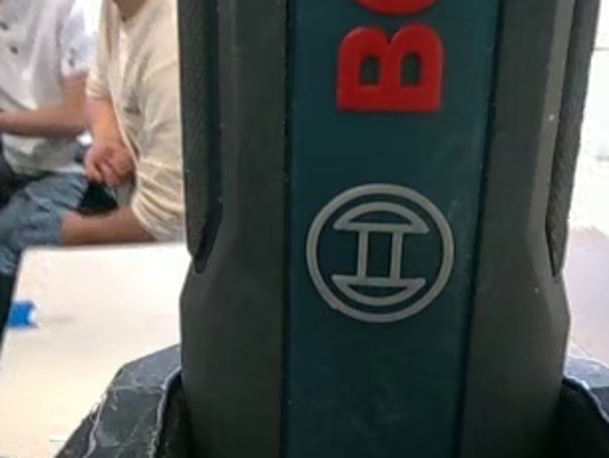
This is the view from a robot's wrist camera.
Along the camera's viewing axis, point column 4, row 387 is 0.48 m out.
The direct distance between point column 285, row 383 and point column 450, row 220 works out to 0.02 m.
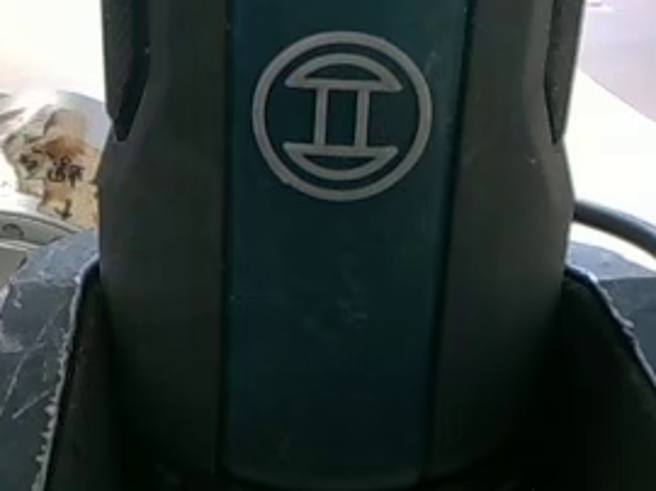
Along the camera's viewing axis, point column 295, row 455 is 0.07 m out.
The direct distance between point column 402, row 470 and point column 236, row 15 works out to 0.04 m.
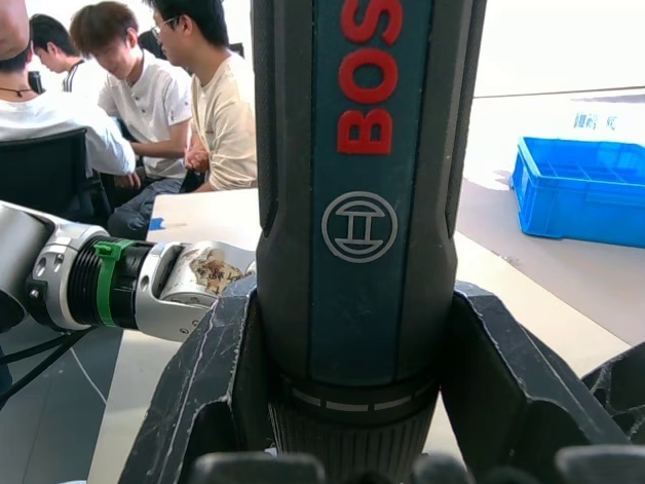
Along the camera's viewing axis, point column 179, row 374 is 0.06 m out.
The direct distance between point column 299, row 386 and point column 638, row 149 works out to 0.76 m.
